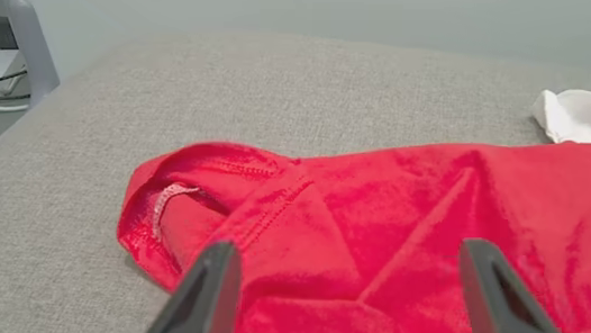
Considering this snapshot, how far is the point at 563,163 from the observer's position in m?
0.261

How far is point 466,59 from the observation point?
0.448 meters

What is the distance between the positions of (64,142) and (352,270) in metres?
0.224

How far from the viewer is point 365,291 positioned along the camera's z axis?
225 millimetres

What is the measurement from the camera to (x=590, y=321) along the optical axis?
0.689ft

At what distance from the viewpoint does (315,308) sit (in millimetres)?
220

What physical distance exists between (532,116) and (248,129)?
189 millimetres

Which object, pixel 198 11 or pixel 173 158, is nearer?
pixel 173 158

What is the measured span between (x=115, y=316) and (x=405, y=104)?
0.741 ft

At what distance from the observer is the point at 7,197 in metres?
0.327

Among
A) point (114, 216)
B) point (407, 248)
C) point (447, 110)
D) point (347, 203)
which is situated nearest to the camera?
point (407, 248)

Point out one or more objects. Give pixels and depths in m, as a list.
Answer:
- red cloth [578,237]: 0.232 m

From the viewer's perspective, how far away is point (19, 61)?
1211mm

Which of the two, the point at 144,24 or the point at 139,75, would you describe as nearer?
the point at 139,75

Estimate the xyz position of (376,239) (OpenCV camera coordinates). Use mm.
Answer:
(38, 34, 251)

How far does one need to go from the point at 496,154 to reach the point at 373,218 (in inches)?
2.74

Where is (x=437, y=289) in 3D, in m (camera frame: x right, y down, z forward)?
(0.059, 0.052, 0.226)

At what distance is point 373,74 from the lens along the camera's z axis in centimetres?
41.6
